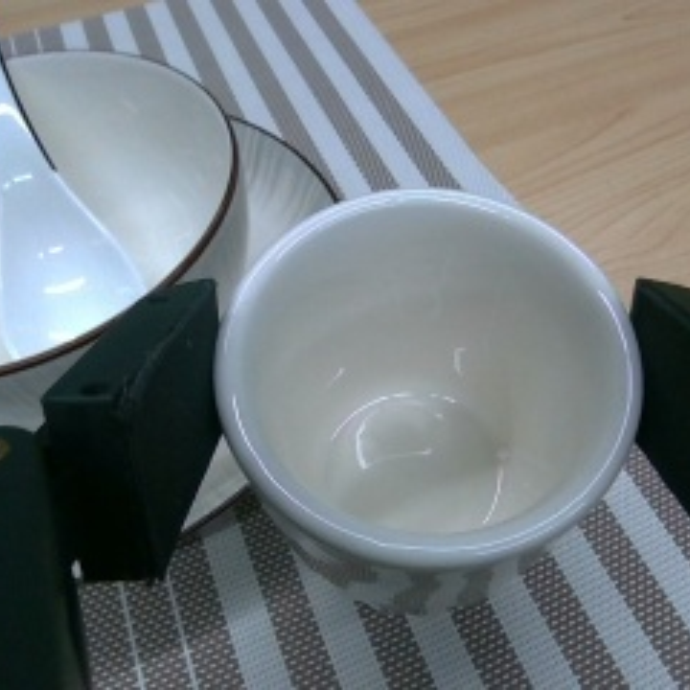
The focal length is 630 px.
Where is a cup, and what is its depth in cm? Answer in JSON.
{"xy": [426, 375], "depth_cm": 14.3}
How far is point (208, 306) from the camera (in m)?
0.097
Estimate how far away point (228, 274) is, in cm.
16.4
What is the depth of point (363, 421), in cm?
14.5
